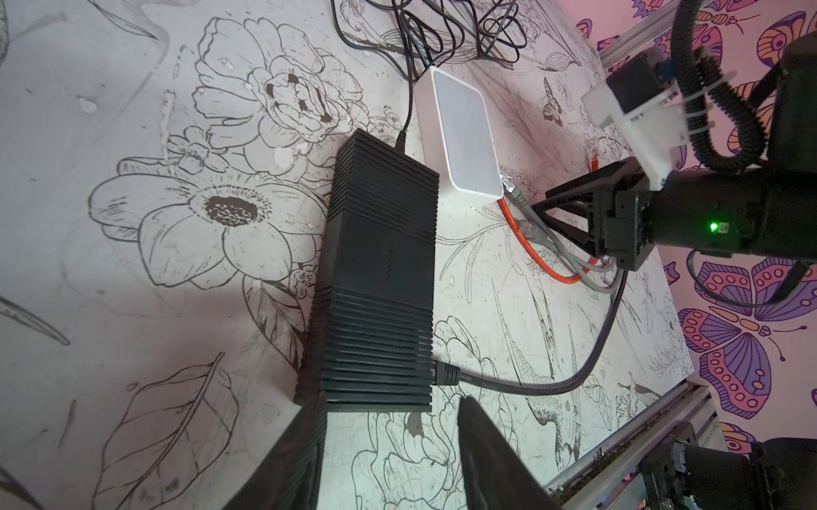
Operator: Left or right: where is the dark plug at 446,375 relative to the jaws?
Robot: Right.
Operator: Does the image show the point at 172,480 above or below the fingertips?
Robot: In the image, the point at 172,480 is below the fingertips.
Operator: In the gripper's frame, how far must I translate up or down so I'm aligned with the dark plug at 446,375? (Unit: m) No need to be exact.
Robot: It's 0.07 meters down.
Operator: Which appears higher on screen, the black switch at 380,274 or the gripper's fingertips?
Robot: The black switch at 380,274 is higher in the picture.
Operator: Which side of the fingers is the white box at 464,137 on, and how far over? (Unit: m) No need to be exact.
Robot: 0.06 meters to the right.
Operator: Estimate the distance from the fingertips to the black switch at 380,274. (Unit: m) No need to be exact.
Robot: approx 0.07 meters
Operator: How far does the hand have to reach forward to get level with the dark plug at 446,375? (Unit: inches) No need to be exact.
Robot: About 3 inches, forward only.
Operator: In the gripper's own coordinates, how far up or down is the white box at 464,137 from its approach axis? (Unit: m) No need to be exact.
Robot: Go 0.06 meters up.
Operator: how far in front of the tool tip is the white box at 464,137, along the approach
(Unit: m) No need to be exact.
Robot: 0.19 meters along the approach axis.
